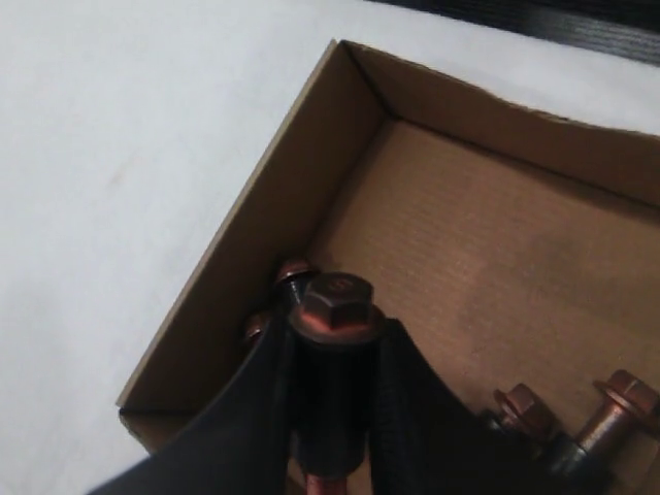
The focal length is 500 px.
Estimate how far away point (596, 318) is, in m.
0.17
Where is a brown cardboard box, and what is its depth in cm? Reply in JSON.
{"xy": [498, 221], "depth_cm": 18.8}
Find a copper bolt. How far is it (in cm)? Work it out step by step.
Position in the image: (631, 404)
Opposite edges: (610, 455), (637, 377)
Apparent span = sqrt((637 - 610)**2 + (455 - 377)**2) = 83 px
Real span ~ 2.4 cm
Depth = focal length * real span / apparent span = 500 * 2.4 / 83 = 14.5 cm
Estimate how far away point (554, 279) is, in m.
0.17
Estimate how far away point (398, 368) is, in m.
0.09
